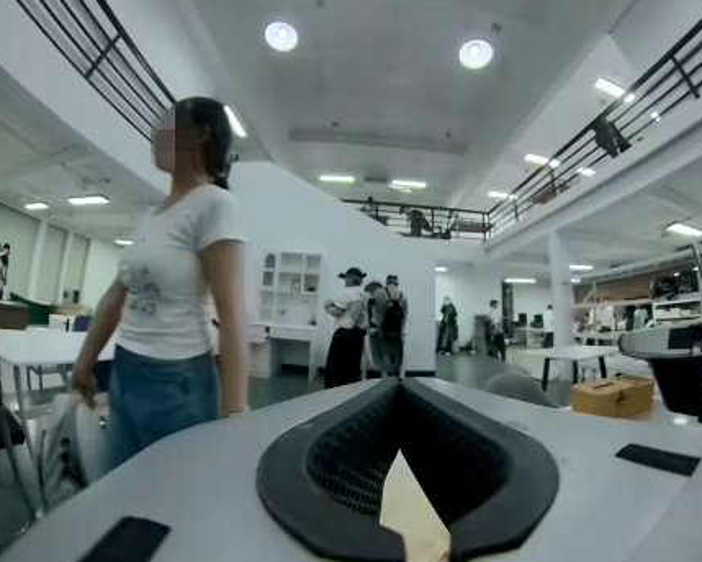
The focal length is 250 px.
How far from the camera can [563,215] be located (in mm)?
2783

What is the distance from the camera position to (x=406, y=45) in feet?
11.64

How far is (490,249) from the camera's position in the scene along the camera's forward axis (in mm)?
5297

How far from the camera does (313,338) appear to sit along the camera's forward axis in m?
3.57

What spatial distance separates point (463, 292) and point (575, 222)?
3800 mm

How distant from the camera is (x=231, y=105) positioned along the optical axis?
464.9 centimetres

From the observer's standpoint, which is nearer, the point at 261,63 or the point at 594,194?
the point at 594,194

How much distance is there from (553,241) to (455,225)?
302.1 cm

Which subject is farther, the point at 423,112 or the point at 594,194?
the point at 423,112

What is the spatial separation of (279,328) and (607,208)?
475.7 centimetres

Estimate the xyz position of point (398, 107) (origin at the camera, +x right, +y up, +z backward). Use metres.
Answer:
(1.071, 4.375, -5.291)

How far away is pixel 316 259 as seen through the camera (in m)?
4.01

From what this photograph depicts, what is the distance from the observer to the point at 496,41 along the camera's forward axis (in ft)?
9.60

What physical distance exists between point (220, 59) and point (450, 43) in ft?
14.15

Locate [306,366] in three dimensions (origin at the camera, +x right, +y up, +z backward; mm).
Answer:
(-725, -1367, -3963)

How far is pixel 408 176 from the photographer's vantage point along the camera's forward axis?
8188 millimetres
